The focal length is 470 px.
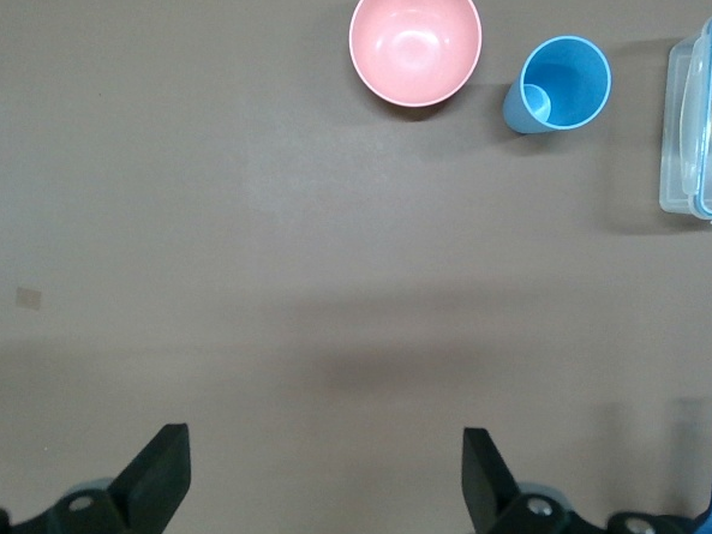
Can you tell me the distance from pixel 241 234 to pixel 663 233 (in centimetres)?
49.6

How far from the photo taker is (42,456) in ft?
1.935

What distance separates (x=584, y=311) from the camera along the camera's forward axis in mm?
550

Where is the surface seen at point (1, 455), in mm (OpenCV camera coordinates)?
(-451, 240, 591)

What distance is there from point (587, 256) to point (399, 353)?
25.1 cm

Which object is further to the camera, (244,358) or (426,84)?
(244,358)

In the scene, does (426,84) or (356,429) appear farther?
(356,429)

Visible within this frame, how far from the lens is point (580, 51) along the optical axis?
429mm

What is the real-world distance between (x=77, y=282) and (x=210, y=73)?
29.7 cm

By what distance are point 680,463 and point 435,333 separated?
0.351 meters

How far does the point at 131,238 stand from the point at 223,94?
0.665 ft

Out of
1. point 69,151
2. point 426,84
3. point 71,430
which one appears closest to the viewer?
point 426,84

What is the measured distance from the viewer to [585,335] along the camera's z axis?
55.4 cm

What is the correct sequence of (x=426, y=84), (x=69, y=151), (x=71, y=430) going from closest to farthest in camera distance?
(x=426, y=84) < (x=69, y=151) < (x=71, y=430)

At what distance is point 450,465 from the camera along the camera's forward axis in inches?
22.69

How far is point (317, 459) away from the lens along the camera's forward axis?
0.580 metres

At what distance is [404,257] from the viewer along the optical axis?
0.549 metres

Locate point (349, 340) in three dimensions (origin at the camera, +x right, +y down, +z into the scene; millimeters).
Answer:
(-7, 88, 562)

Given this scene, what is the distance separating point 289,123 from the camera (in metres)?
0.536

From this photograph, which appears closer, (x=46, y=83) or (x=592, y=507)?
(x=46, y=83)

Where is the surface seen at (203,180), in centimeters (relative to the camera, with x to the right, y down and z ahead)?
(-17.9, -10.1, 54.6)

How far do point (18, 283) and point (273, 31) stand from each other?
43.0cm

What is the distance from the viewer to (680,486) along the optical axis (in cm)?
57.2
